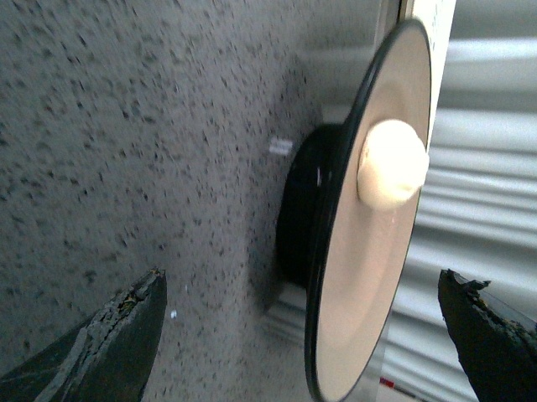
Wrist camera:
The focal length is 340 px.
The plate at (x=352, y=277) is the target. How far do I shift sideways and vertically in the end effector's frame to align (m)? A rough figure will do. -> right by 0.05 m / down by 0.10 m
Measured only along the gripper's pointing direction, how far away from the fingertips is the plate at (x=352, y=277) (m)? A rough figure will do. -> 0.11 m
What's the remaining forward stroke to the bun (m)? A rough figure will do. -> 0.11 m
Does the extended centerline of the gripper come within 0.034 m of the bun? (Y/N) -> N
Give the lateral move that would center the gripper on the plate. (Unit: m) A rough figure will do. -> right by 0.05 m
